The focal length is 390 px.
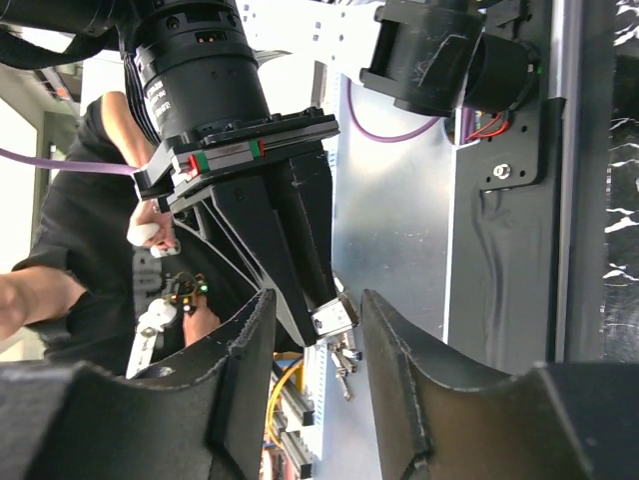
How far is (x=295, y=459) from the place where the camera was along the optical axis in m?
0.82

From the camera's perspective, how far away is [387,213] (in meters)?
0.57

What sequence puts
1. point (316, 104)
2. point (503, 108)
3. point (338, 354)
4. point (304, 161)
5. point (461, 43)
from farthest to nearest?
1. point (316, 104)
2. point (338, 354)
3. point (503, 108)
4. point (461, 43)
5. point (304, 161)

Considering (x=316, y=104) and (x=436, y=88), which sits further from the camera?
(x=316, y=104)

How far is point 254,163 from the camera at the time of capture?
0.16 metres

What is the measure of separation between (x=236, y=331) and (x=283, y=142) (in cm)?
9.7

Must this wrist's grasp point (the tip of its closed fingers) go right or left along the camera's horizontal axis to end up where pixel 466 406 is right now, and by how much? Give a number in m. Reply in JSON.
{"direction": "right", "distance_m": 0.019}

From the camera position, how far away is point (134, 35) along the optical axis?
6.75 inches

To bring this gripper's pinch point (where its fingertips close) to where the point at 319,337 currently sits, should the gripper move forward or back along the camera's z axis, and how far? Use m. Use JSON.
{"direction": "forward", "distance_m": 0.022}

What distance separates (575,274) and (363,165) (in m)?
0.39

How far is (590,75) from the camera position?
305mm

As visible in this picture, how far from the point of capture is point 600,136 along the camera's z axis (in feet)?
0.97

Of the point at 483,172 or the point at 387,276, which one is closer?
the point at 483,172

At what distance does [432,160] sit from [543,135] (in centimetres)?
15.8

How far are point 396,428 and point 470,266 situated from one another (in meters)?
0.36

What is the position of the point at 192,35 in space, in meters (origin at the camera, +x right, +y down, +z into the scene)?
(-0.058, -0.092, 0.170)

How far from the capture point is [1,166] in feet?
14.07

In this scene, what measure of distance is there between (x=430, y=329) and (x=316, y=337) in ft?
1.09

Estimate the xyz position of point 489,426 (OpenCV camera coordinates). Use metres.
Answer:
(0.019, 0.021, 0.045)

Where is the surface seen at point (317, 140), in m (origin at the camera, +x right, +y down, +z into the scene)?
(-0.003, -0.047, 0.176)

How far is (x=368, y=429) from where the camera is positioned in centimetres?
58.9

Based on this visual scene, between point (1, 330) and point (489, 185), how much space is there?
3.074 feet

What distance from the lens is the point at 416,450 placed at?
0.213 feet

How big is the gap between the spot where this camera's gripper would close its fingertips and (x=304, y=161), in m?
0.06

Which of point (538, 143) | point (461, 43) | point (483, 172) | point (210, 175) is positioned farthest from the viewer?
point (483, 172)

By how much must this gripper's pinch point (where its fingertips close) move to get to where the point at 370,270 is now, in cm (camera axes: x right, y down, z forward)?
(7.5, 2.1, 45.8)

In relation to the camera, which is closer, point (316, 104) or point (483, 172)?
point (483, 172)
